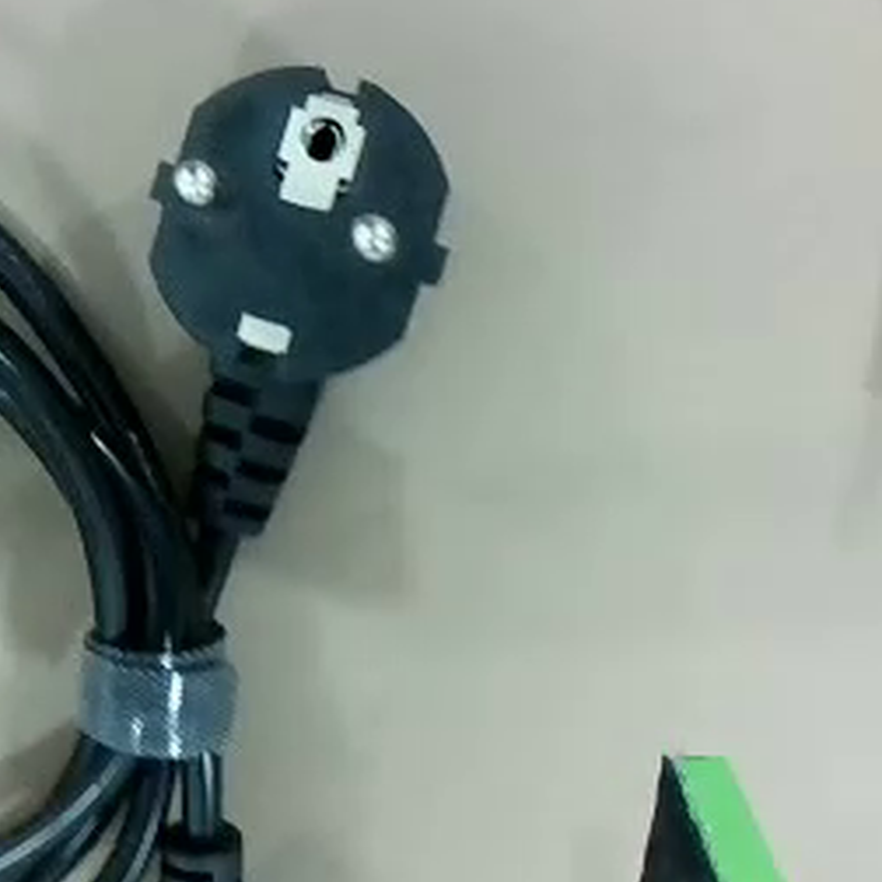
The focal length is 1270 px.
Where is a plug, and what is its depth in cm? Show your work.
Location: (306, 190)
Opposite edges: (169, 301), (414, 301)
Size in pixels = 414 − 169 = 245 px
Physical size ≈ 2.8 cm
Distance from the camera = focal length × physical size / size in pixels = 1270 × 2.8 / 245 = 14.5 cm
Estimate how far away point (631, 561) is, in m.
0.188
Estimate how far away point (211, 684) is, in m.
0.169
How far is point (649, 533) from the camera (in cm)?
18.7
